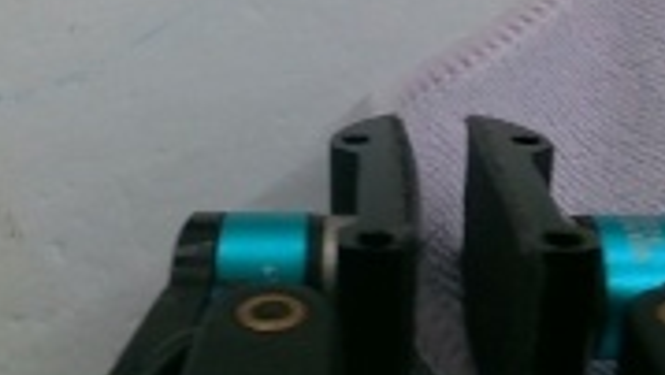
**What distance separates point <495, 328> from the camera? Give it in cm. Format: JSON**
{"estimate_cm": 8.3}

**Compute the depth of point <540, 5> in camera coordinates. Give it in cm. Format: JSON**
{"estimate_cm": 11.7}

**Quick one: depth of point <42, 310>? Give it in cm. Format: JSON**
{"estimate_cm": 10.6}

